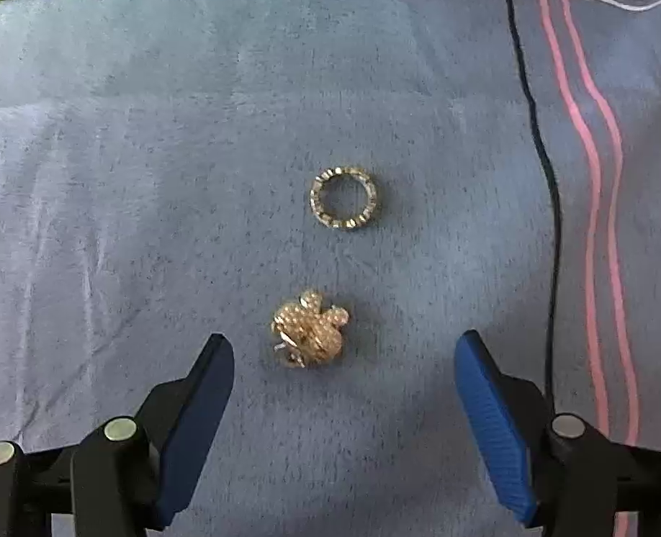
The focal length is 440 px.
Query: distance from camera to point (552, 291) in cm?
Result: approximately 14.5 cm
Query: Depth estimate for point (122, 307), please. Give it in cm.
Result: approximately 14.1 cm
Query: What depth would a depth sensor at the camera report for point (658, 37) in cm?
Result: approximately 16.7 cm
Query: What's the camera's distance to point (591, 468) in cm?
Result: approximately 6.3 cm
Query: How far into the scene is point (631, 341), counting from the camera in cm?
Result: approximately 14.3 cm
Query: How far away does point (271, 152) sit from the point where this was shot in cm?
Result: approximately 15.3 cm
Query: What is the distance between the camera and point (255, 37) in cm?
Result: approximately 16.3 cm
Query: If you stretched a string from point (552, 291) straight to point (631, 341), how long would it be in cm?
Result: approximately 4.3 cm
